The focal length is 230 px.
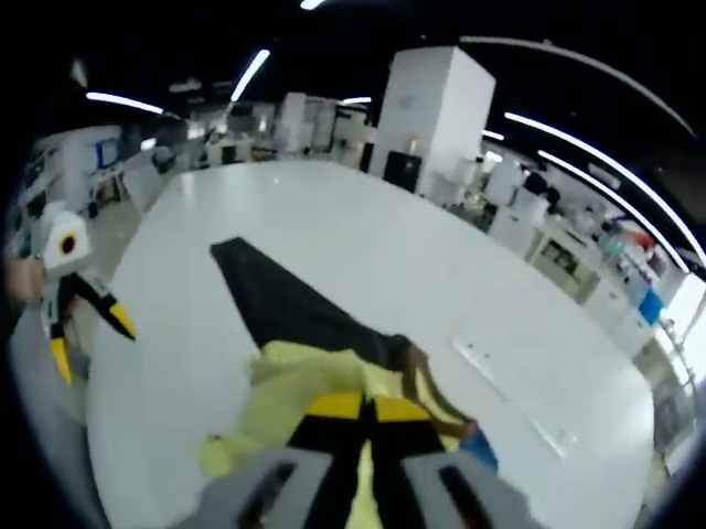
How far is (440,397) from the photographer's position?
256mm

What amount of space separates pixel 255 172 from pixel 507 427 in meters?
1.37

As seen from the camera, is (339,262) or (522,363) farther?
(339,262)

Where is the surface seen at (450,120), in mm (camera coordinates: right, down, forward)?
(1004, -1866, 2006)

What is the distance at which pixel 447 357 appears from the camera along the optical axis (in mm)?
319

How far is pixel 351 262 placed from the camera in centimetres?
47.6

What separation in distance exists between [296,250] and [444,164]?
8.452 feet

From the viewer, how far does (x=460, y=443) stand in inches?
7.86

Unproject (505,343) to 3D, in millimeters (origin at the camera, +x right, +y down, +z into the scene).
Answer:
(267, 110, 362)

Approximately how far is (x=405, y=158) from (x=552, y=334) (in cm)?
229.8

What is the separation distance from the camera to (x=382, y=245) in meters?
0.57

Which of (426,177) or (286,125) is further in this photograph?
(286,125)

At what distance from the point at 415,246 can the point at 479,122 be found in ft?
9.60

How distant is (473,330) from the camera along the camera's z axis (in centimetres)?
37.7

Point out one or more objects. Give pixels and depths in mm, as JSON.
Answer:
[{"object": "template", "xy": [516, 396], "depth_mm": 269}]

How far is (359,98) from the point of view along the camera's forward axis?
4437mm

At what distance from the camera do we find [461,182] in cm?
213.1
